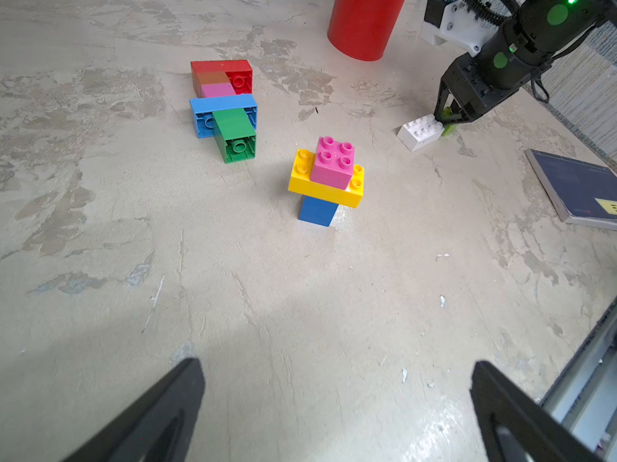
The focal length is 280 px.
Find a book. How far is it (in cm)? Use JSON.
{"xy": [592, 197], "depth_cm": 42.7}
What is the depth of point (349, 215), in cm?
29.4
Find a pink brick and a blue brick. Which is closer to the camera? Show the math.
Pink brick: at (332, 172), depth ≈ 21.8 cm
Blue brick: at (318, 210), depth ≈ 26.2 cm
Depths: 21.8 < 26.2
Answer: pink brick
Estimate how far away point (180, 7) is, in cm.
40.7
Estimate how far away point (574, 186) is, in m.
0.43
